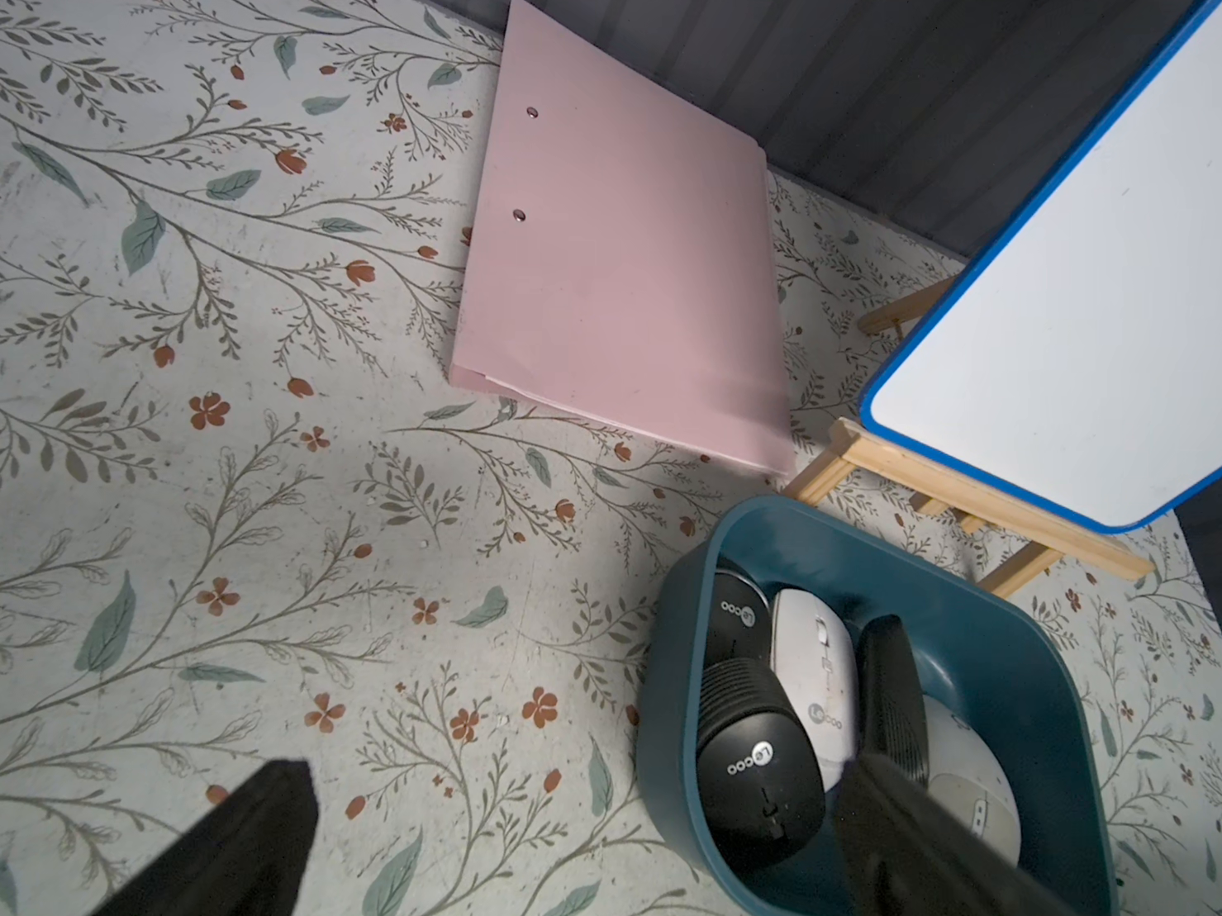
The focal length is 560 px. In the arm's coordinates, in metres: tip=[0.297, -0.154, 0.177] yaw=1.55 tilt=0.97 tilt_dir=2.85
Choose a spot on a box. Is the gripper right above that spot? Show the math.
Box: at (995, 637)
Spot straight below the gripper: (421, 767)
Offset right in the image ≈ 0.312 m
Offset up in the image ≈ 0.061 m
Image right, in the arm's axes = (cos(yaw), sin(yaw)) = (cos(1.55), sin(1.55)) = (0.021, 1.000)
Image up, in the arm's axes = (-sin(yaw), cos(yaw)) = (-1.000, 0.021)
Move = offset right × image right + offset up × image up = 0.312 × (0.021, 1.000) + 0.061 × (-1.000, 0.021) = (-0.054, 0.313) m
Goal = tip + move = (0.297, -0.154) + (-0.054, 0.313) = (0.243, 0.159) m
Distance to move = √((-0.054)² + 0.313²) = 0.318 m
Lined up (within 0.02 m)? 0.318 ≥ 0.02, so no
